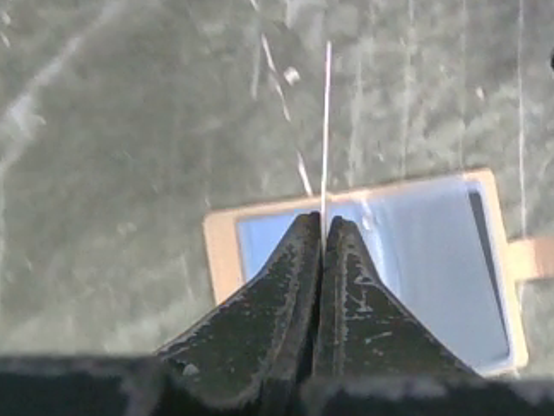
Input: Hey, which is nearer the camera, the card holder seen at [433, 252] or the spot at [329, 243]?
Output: The spot at [329, 243]
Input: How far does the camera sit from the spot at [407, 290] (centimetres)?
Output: 36.3cm
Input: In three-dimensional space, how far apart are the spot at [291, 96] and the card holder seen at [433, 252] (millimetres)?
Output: 106mm
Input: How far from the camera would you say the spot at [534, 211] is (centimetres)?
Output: 39.9cm
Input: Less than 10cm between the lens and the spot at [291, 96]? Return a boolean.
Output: False
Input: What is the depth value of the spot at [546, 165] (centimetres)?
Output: 40.5cm
